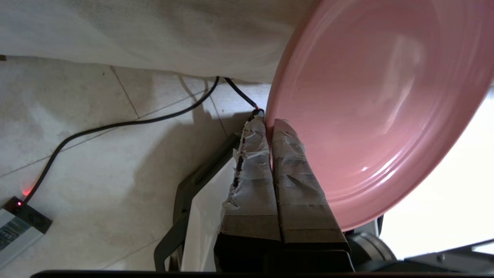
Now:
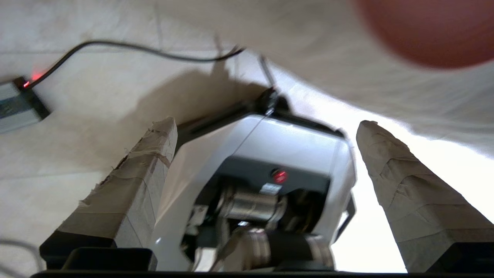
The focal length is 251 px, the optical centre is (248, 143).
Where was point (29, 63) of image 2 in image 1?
[16, 182]
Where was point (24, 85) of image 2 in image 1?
[18, 204]
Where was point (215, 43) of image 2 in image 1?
[187, 92]
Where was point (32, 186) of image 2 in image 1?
out of view
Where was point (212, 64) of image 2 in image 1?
[191, 111]
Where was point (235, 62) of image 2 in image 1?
[212, 101]
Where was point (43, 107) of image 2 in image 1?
[43, 219]
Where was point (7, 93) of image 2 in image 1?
[4, 219]
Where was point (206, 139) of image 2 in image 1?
[214, 183]
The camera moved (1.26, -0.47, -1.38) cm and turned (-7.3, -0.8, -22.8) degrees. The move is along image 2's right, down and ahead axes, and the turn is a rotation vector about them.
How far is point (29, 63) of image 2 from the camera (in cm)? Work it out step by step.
Match in image 1: (16, 182)
Lens distortion: small
With the camera's turn undone = (16, 182) rotated by (7.3, 0.8, 22.8) degrees = (29, 59)
Parallax in y = 59 - 63 = -4 px, too small to triangulate
Depth ~ 55.5 cm
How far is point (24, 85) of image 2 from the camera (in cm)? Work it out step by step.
Match in image 1: (18, 204)
Lens distortion: small
With the camera's turn undone = (18, 204) rotated by (7.3, 0.8, 22.8) degrees = (25, 80)
Parallax in y = 80 - 85 = -5 px, too small to triangulate
Depth ~ 55.9 cm
